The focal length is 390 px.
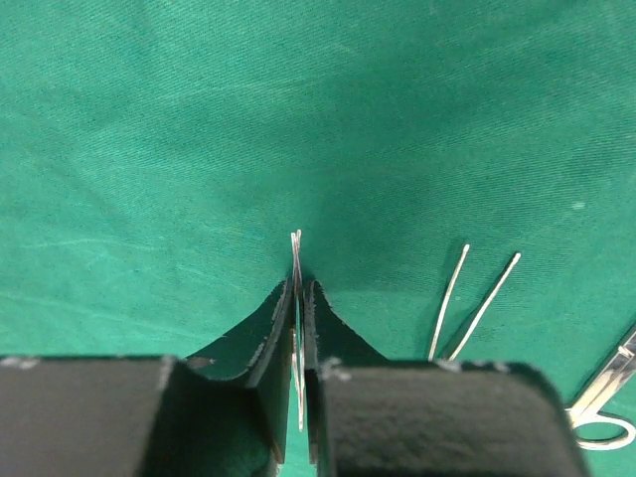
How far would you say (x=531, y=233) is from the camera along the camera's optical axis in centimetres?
11.9

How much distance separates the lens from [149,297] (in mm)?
178

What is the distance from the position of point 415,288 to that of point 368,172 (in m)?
0.05

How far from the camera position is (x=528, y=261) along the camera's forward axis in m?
0.12

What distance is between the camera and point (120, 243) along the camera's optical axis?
0.16m

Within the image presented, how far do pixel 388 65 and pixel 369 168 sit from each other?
0.03 metres

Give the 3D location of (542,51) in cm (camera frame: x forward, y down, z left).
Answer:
(8.8, -4.4, -5.2)

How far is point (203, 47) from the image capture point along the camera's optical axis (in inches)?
4.06

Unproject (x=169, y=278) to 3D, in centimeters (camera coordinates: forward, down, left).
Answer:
(16.7, 1.5, 6.3)

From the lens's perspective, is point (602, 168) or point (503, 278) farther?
point (503, 278)

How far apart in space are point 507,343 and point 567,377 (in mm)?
32

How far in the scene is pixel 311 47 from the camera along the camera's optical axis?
0.10 m

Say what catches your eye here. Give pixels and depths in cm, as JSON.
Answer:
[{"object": "scissors", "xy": [602, 389], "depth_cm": 15.6}]

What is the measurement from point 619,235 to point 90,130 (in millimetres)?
167

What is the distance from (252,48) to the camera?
3.97 inches

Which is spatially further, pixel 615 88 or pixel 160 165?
pixel 160 165

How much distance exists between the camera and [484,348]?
0.15m

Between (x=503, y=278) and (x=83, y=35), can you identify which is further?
(x=503, y=278)
